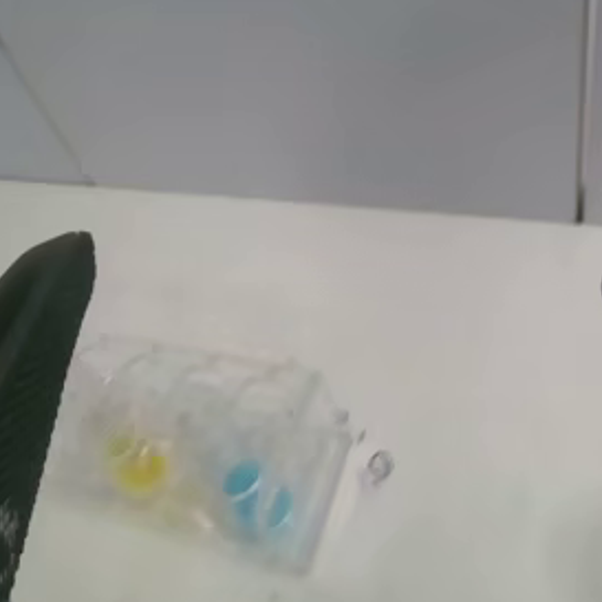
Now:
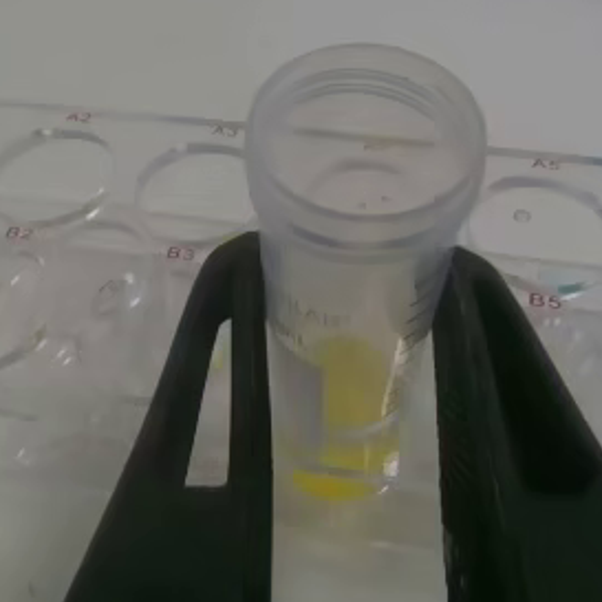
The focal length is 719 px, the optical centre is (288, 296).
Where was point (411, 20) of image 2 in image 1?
[279, 227]
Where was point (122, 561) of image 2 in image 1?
on the gripper
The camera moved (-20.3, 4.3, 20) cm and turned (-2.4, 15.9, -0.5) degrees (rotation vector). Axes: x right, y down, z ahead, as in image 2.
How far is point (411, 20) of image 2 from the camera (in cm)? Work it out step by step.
Same point in image 1: (279, 227)
Lens distortion: small
Corrected for the turn = (279, 227) rotated by (2.4, -15.9, 0.5) degrees = (74, 192)
Parallax in x = 74 − 411 = -337 px
Pixels from centre = 74 − 288 = -214 px
Depth = (focal length × move right − pixels from centre × move ahead) ÷ parallax = (719 × (-20.3) − (-214) × 20) ÷ (-337) = (-14595.7 − (-4280)) ÷ (-337) = -10315.7 ÷ (-337) = 30.6 cm
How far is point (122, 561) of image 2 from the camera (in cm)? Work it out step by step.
Same point in image 1: it moves with the camera, so can't triangulate
Estimated depth ≈ 7.5 cm
